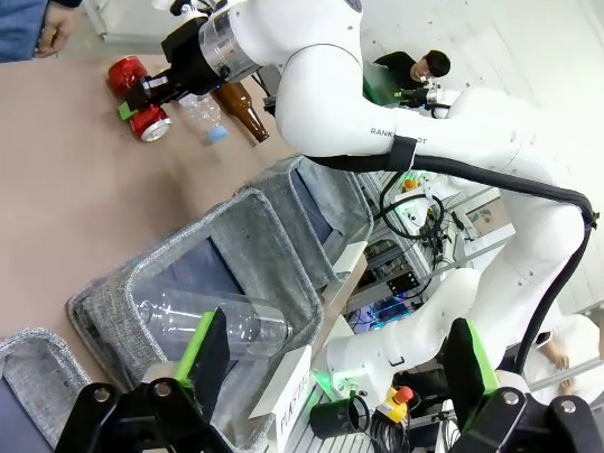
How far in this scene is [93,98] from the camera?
20.04 inches

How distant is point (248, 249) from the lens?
58.6 centimetres

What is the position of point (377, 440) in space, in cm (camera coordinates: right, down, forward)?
(18.7, 53.8, 91.6)

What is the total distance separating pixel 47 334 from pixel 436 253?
6.650ft

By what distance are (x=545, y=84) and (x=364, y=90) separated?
2465mm

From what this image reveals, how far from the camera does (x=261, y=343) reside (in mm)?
572

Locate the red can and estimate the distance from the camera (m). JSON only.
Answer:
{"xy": [129, 73], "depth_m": 0.524}

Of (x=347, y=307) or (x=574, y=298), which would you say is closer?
(x=347, y=307)

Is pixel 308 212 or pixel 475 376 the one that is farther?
pixel 308 212

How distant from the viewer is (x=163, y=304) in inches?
18.55

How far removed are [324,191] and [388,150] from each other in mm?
493

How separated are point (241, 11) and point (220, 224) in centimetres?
29.3

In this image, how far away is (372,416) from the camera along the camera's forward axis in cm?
92.8

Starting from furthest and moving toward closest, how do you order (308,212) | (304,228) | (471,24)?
(471,24) > (308,212) > (304,228)

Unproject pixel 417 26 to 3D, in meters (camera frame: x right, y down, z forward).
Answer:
(1.095, -1.913, 3.457)

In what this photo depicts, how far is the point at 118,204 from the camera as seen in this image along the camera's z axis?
48.6cm

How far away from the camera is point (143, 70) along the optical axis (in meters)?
0.548

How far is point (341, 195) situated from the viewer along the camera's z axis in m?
0.903
